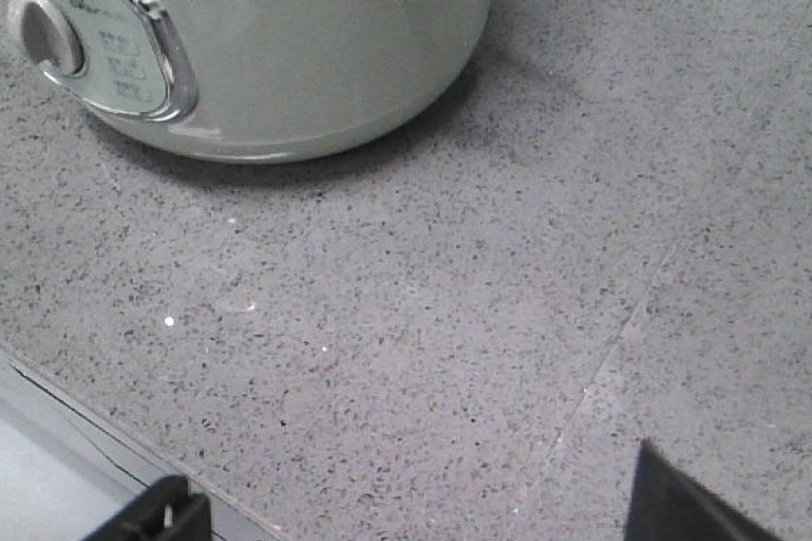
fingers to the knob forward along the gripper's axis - 22.2 cm
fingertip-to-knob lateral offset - 15.5 cm to the left
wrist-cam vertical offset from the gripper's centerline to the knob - 8.6 cm up
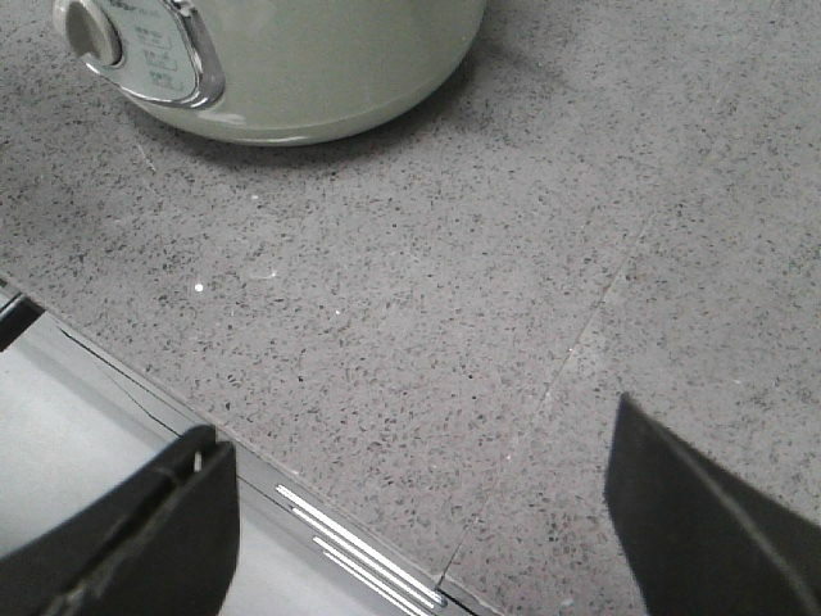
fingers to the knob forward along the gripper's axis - 22.2 cm
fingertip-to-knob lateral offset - 15.5 cm to the left
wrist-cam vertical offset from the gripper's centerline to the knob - 8.6 cm up
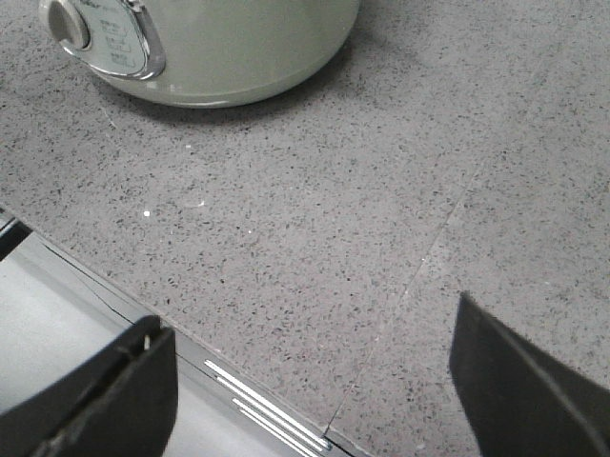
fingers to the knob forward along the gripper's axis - 22.4 cm
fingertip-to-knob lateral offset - 15.5 cm to the left
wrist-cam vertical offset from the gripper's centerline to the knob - 8.3 cm up
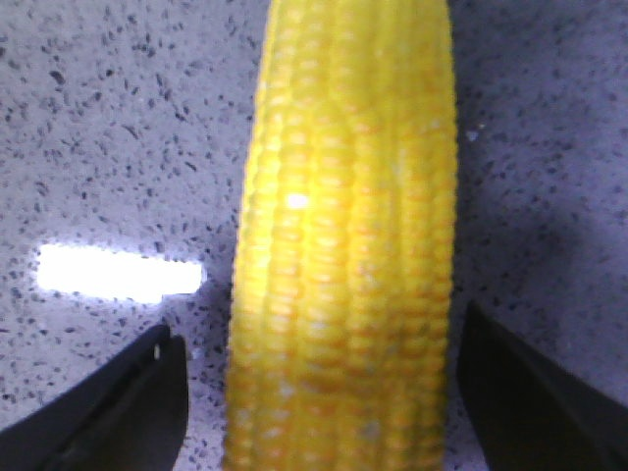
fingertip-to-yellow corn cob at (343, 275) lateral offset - 0.3 cm to the right
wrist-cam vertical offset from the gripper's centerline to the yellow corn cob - 3.1 cm up
